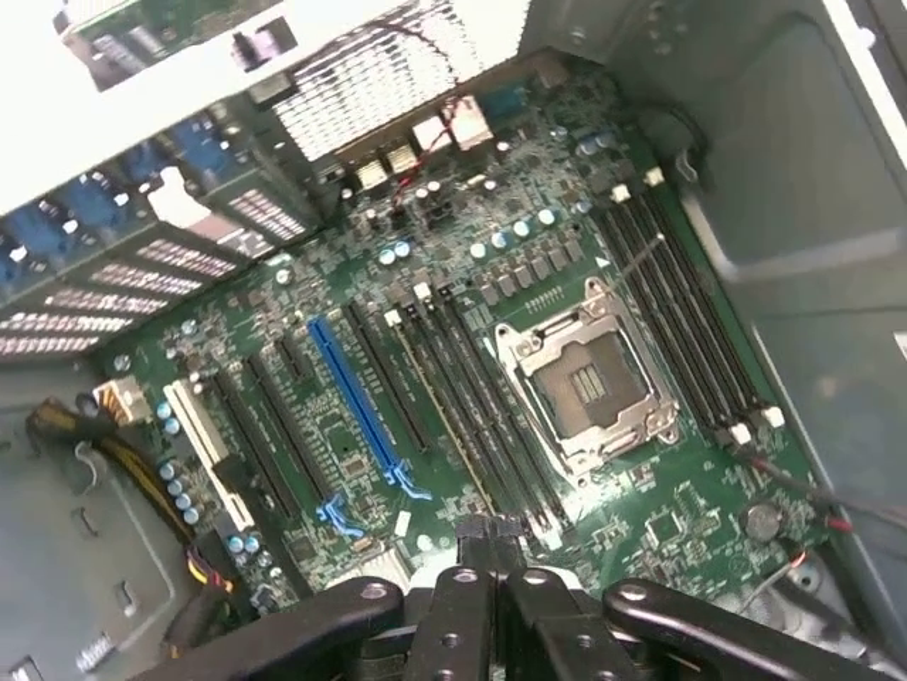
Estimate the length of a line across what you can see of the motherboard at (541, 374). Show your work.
Physical size ≈ 30.7 cm
Edge pixels: (225, 544), (715, 282)
Size in the image = √((715 - 225)² + (544 - 282)²) = 556 px
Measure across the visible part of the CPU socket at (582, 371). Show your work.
Physical size ≈ 8.3 cm
Edge pixels: (555, 317), (623, 452)
Size in the image = √((623 - 555)² + (452 - 317)²) = 151 px
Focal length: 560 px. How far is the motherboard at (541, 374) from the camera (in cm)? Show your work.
Distance = focal length · physical size / size in the image = 560 · 30.7 / 556 = 30.9 cm
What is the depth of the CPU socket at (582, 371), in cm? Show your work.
Distance = focal length · physical size / size in the image = 560 · 8.3 / 151 = 30.8 cm
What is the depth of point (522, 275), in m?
0.303
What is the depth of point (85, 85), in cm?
28.2
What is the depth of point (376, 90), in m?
0.232
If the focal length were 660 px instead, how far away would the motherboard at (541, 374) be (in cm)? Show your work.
Distance = focal length · physical size / size in the image = 660 · 30.7 / 556 = 36.4 cm
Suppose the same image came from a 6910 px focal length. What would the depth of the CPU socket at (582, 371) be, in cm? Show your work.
Distance = focal length · physical size / size in the image = 6910 · 8.3 / 151 = 379.8 cm
